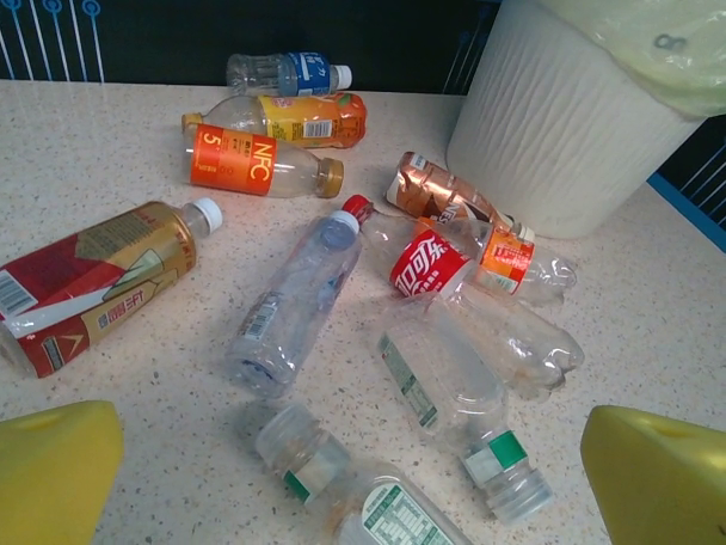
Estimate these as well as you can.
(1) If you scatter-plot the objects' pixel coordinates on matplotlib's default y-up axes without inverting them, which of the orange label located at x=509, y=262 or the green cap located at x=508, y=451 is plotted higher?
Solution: the green cap
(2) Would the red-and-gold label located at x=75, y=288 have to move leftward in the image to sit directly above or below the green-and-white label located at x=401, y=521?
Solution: no
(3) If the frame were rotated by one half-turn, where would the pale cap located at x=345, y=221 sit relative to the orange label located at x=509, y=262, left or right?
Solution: right
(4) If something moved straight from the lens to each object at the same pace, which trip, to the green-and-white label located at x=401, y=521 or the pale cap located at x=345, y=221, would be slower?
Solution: the pale cap
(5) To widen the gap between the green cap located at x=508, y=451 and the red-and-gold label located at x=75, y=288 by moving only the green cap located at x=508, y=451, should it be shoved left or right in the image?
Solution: right
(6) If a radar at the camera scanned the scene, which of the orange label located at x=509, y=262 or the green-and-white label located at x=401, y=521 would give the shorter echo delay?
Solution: the green-and-white label
